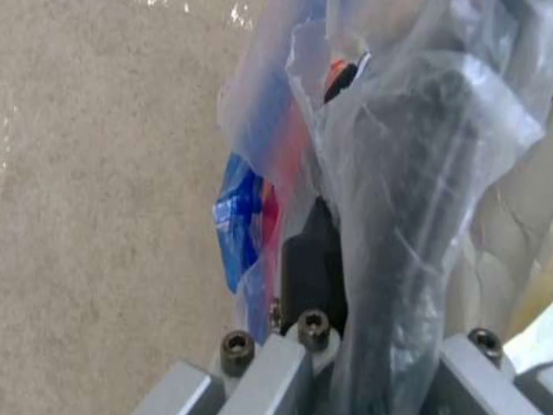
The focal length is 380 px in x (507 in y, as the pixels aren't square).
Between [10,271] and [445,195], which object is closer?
[445,195]

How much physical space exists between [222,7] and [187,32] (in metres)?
0.048

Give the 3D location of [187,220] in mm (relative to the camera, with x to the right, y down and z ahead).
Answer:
(-97, 11, 428)

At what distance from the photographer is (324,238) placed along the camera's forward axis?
0.120 m

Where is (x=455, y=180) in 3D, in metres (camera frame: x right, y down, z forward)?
(0.038, -0.004, 0.080)

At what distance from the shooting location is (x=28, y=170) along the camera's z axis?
41.0cm

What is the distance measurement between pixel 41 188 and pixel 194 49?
198 millimetres

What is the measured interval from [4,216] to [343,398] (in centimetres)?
43.0

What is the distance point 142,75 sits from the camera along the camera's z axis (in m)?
0.439

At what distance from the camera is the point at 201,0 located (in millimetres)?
459

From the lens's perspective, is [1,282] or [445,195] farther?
[1,282]

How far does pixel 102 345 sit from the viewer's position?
39.9 cm

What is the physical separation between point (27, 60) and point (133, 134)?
4.84 inches

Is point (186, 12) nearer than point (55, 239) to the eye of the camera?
No

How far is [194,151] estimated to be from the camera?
1.437 ft

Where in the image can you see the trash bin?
(296,158)

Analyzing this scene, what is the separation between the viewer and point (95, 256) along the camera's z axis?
40.9cm

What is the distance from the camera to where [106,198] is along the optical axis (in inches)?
16.45
